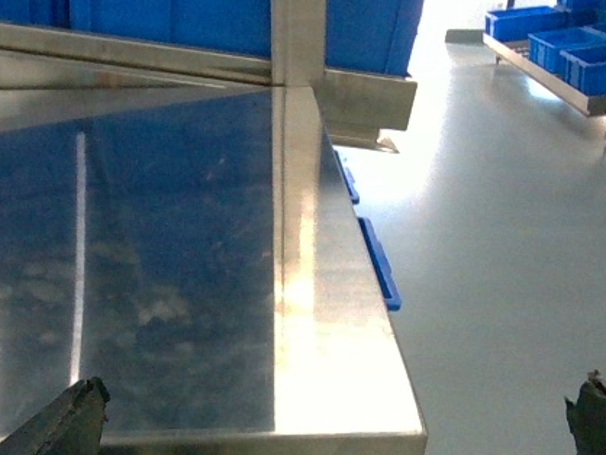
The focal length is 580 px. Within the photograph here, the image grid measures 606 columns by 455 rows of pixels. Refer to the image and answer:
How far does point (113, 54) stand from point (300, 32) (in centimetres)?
24.3

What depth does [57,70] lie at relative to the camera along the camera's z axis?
71.4 cm

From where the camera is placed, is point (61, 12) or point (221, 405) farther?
point (61, 12)

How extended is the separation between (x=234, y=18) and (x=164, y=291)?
1.775 ft

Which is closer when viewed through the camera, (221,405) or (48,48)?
(221,405)

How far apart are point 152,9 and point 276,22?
0.18 metres

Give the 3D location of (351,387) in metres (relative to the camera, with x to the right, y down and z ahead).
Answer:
(0.022, 0.073, 0.258)

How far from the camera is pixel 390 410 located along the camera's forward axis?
0.25 meters

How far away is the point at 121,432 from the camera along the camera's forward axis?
0.23m

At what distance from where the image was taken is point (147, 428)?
23.4cm

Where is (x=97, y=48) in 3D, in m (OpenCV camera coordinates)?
(-0.261, -0.228, 0.737)

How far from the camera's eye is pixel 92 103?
2.170 ft

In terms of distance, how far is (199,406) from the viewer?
245 millimetres

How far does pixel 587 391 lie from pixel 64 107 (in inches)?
25.87

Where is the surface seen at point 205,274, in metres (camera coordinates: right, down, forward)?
(-0.059, 0.029, 0.343)

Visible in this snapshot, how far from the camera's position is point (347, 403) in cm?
24.9

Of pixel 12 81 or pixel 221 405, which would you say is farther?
pixel 12 81

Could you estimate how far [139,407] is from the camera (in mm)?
244

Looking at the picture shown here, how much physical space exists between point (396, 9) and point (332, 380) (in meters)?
0.63

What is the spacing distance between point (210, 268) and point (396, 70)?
1.809 feet

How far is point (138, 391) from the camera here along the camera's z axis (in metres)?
0.25
